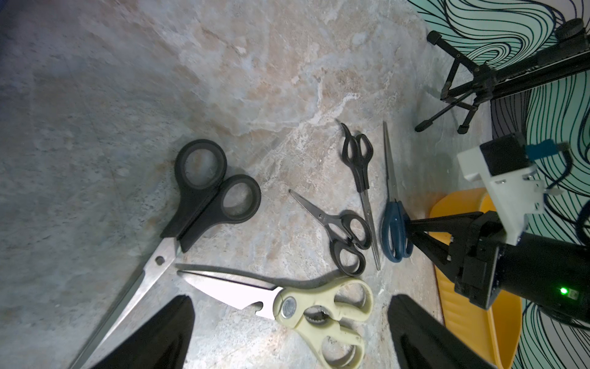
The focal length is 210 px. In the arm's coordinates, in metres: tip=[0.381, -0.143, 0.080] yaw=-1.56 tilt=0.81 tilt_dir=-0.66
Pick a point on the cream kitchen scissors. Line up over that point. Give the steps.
Cream kitchen scissors: pixel (319, 306)
Where the gripper would land: (238, 272)
Error right in the picture ≈ 0.079 m
Error up in the picture ≈ -0.039 m
Picture right, in the arm's axes = (cos(yaw), sin(yaw)) = (cos(-1.56), sin(-1.56)) = (0.011, -1.000)
Picture up, in the arm's axes = (-sin(yaw), cos(yaw)) = (1.000, 0.011)
Move = error right * picture right + error up * picture up = 0.079 * (0.011, -1.000) + (-0.039) * (1.000, 0.011) = (-0.038, -0.079) m
New position = tip + move = (0.381, -0.143) + (-0.038, -0.079) = (0.343, -0.222) m
Length of the move = sqrt((-0.038)^2 + (-0.079)^2) = 0.088 m
Lined up before moving (within 0.02 m)? 0.088 >= 0.02, so no
